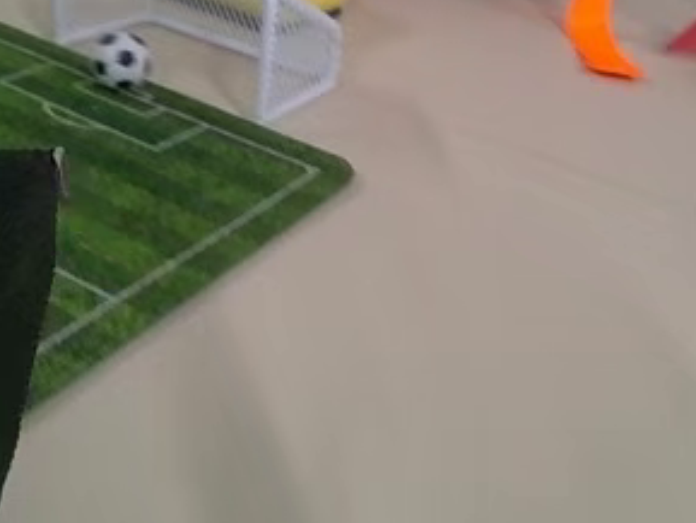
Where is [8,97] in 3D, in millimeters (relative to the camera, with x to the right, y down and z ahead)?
(-125, -60, 343)

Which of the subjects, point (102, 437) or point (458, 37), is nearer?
point (102, 437)

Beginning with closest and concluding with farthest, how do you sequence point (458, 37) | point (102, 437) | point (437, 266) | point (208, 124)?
1. point (102, 437)
2. point (437, 266)
3. point (208, 124)
4. point (458, 37)

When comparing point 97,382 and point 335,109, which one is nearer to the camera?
point 97,382

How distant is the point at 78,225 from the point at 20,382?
0.197 meters

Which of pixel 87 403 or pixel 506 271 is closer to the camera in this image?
pixel 87 403

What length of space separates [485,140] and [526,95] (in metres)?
0.064

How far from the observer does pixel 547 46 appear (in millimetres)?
502

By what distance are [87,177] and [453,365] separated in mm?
133

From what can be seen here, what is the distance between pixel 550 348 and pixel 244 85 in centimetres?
18.3

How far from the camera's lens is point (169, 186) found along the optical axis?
30.9 centimetres

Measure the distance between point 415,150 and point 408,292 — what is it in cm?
9.9

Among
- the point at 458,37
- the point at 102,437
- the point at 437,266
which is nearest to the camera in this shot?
the point at 102,437

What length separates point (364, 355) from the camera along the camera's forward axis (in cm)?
25.4

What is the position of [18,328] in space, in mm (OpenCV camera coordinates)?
(-31, 6, 89)

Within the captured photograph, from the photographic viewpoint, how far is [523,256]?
31.0 cm

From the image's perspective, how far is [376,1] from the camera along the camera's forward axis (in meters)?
0.530

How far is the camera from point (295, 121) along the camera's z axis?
1.211 ft

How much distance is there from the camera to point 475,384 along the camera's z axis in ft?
0.824

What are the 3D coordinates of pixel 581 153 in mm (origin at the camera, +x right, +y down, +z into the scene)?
(96, -45, 388)

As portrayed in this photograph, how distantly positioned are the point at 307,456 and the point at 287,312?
55 mm

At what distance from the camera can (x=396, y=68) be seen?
0.438 m

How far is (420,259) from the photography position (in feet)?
0.980
